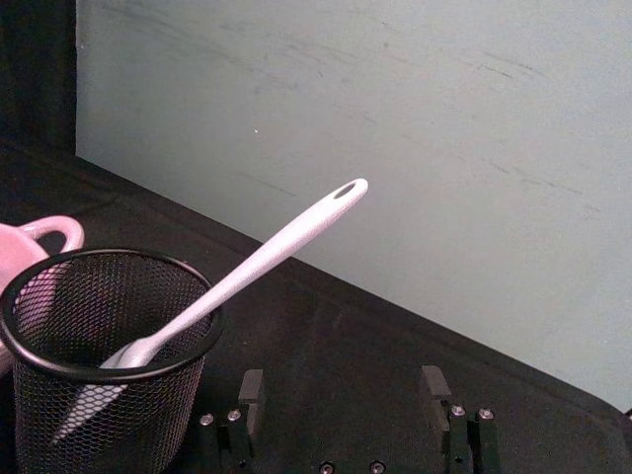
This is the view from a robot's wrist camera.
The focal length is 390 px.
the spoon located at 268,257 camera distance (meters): 0.184
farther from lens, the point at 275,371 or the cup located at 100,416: point at 275,371
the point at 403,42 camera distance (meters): 0.618
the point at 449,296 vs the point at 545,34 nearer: point at 545,34
